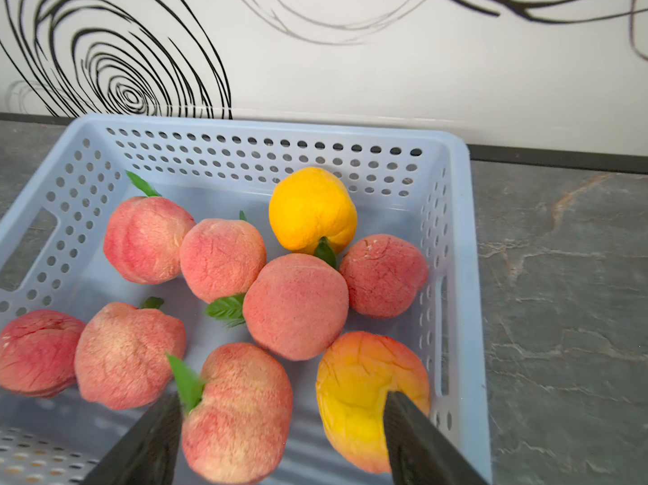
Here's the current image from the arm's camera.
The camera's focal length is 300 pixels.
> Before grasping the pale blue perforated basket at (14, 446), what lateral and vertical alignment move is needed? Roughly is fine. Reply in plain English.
About 176 mm left and 116 mm down.
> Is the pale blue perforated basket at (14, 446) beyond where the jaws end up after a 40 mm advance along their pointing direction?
yes
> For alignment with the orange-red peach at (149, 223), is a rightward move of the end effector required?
no
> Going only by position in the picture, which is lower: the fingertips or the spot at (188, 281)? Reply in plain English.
The fingertips are lower in the picture.
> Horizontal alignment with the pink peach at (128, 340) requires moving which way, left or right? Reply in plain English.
The pink peach at (128, 340)? left.
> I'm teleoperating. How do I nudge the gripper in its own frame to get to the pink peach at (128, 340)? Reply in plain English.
Using the gripper's own axes, the move from the fingertips to the pink peach at (128, 340) is 104 mm left, 61 mm down and 87 mm forward.
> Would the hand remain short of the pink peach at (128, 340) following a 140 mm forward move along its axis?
no
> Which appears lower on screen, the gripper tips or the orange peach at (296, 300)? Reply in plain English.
The gripper tips are lower in the camera image.
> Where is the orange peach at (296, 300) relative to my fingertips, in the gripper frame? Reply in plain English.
Move 7 mm right, 30 mm down and 88 mm forward.
